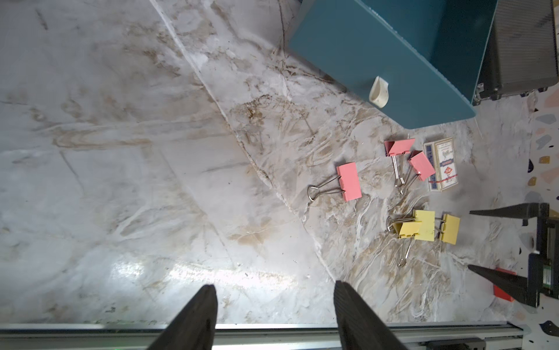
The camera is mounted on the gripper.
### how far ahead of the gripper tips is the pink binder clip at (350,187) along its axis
around 19.1 cm

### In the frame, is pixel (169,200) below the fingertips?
no

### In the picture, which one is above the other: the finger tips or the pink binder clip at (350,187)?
the pink binder clip at (350,187)

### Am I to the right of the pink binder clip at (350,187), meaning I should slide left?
no

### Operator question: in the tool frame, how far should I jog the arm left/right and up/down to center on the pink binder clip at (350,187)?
right 10.9 cm, down 4.8 cm

